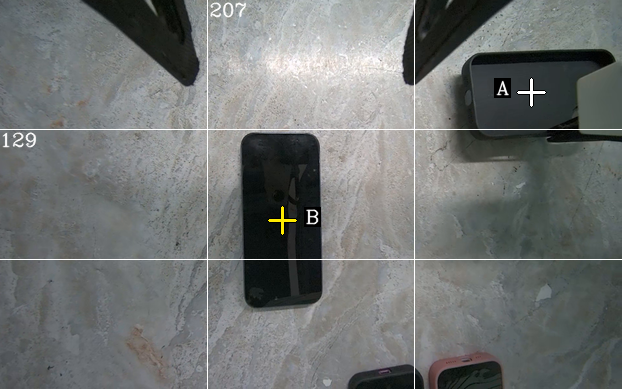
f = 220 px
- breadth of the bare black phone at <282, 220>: 7.0 centimetres
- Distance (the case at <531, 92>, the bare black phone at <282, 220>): 27.9 centimetres
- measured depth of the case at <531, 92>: 22.2 centimetres
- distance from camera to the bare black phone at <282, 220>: 19.7 centimetres
